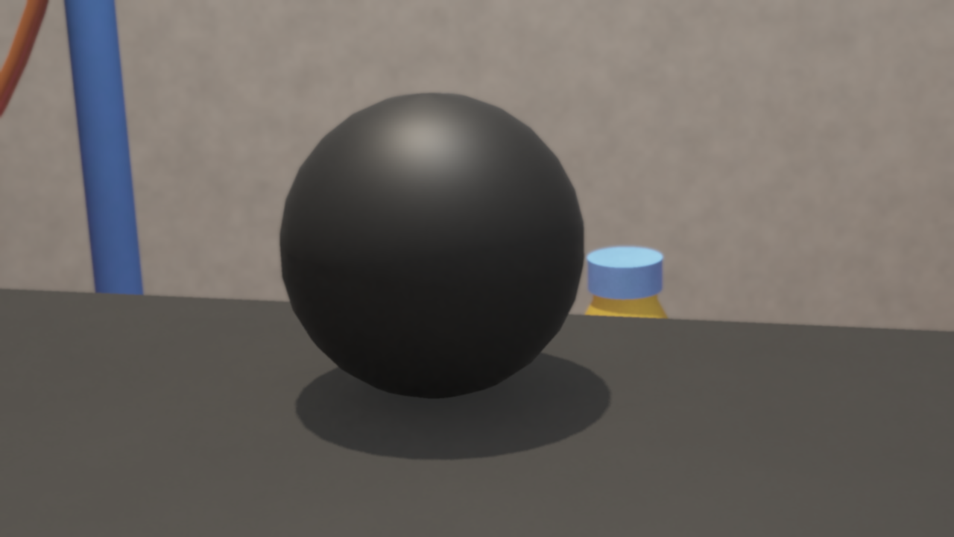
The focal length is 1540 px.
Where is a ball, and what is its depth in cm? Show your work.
Location: (431, 245)
Endpoints: (431, 92), (431, 397)
Apparent span = 397 - 92 = 305 px
Actual span ≈ 6.4 cm
Depth = focal length * actual span / apparent span = 1540 * 6.4 / 305 = 32.3 cm
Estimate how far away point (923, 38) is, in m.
3.012
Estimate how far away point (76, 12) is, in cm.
61.2
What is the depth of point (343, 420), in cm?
33.1
